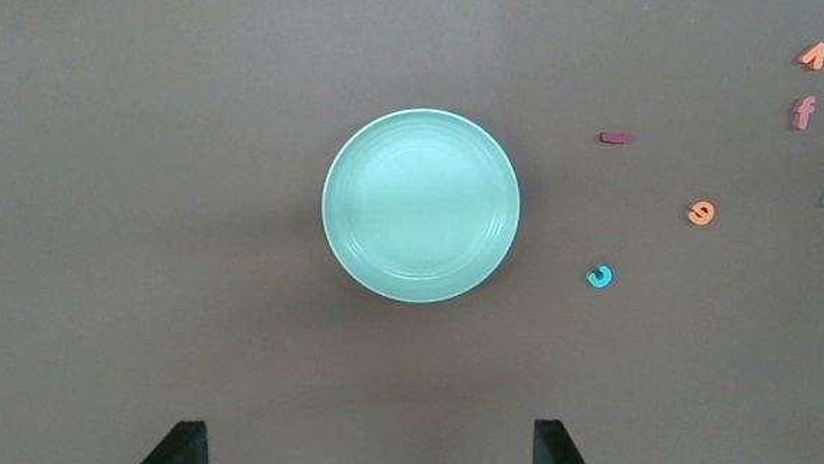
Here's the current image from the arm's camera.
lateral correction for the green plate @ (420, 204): right
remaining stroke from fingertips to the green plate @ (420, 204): 416 mm
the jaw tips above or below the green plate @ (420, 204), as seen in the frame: below
